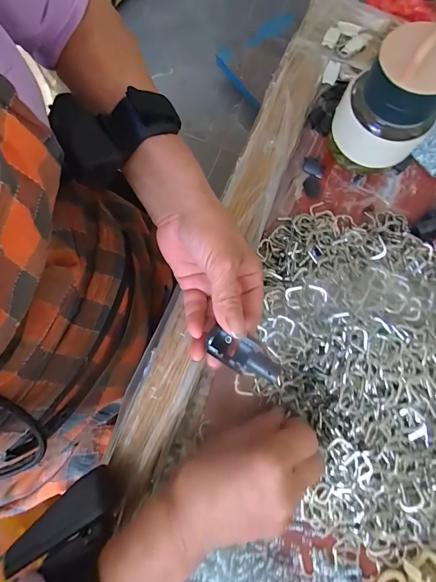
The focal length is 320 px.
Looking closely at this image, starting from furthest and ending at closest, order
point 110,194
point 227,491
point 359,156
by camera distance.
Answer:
1. point 110,194
2. point 359,156
3. point 227,491

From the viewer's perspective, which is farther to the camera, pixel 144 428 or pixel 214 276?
pixel 144 428

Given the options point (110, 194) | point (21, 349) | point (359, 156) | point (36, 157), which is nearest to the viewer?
point (36, 157)

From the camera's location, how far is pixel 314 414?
10.44 inches

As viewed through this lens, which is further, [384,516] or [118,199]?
[118,199]

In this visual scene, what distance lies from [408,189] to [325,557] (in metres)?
0.328

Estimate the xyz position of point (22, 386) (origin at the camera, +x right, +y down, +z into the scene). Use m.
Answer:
(-0.149, 0.071, 0.258)

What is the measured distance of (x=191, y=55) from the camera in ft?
4.529

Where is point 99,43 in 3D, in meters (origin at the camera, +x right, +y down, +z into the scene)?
(-0.084, -0.176, 0.209)

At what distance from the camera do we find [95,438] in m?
0.375

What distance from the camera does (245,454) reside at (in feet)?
0.714

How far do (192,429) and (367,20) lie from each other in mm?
449

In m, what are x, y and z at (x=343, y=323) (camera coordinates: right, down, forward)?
(0.097, 0.023, 0.244)

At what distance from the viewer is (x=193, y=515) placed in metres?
0.205

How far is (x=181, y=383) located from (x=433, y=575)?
24.0 cm

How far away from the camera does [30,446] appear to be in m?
0.302

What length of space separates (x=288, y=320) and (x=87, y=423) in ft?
0.782

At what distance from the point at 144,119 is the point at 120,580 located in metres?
0.278

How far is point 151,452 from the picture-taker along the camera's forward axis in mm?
267

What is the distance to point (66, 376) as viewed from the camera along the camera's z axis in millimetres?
293

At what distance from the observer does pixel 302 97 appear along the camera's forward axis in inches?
11.93

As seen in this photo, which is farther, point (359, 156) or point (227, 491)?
point (359, 156)

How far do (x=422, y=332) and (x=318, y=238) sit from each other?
108mm
